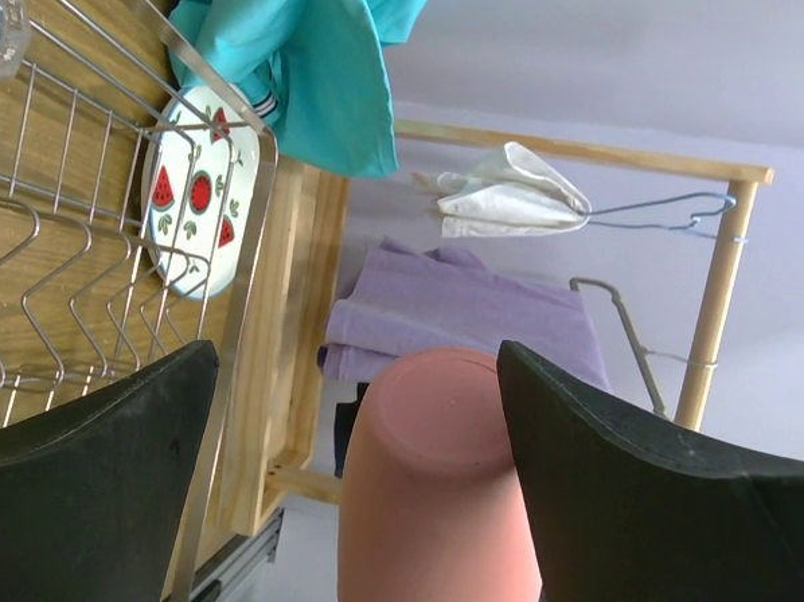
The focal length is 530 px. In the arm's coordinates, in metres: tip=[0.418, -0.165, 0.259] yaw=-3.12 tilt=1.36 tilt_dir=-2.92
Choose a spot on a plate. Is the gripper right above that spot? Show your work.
Plate: pixel (195, 215)
Where the gripper would land: left of the picture
Gap right in the picture: about 0.275 m
Gap up in the picture: about -0.150 m
Picture right, in the arm's axes = (cos(yaw), sin(yaw)) = (cos(-3.12), sin(-3.12)) = (-1.000, -0.022)
Picture up, in the arm's axes = (-sin(yaw), cos(yaw)) = (0.022, -1.000)
Move = gap right * picture right + gap up * picture up = 0.275 * (-1.000, -0.022) + (-0.150) * (0.022, -1.000) = (-0.278, 0.144) m
New position = tip + move = (0.418, -0.165) + (-0.278, 0.144) = (0.140, -0.021) m
Distance to move = sqrt((-0.278)^2 + 0.144^2) = 0.313 m
Lined up (within 0.02 m)? 0.313 >= 0.02, so no
